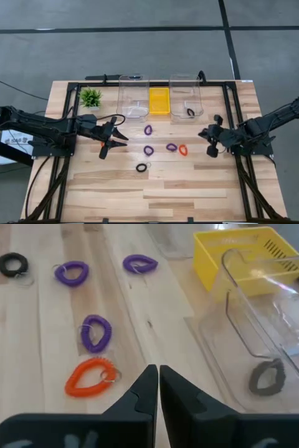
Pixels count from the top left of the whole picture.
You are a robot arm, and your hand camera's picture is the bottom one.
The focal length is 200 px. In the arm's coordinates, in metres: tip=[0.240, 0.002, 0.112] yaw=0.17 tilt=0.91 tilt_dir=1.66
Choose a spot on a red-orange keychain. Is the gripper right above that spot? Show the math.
Red-orange keychain: at (92, 378)
Where the gripper would land: (137, 415)
Gap right in the image: about -0.053 m
Gap up in the image: about 0.040 m
Image right, in the arm's axes = (cos(yaw), sin(yaw)) = (cos(0.17), sin(0.17)) = (0.986, 0.169)
Image up, in the arm's axes = (-sin(yaw), cos(yaw)) = (-0.169, 0.986)
Move = gap right * image right + gap up * image up = -0.053 * (0.986, 0.169) + 0.040 * (-0.169, 0.986) = (-0.059, 0.030) m
Goal = tip + move = (0.240, 0.002) + (-0.059, 0.030) = (0.181, 0.032) m
Length of the move = sqrt((-0.059)^2 + 0.030^2) = 0.066 m
Lined up (within 0.02 m)? 0.066 >= 0.02, so no
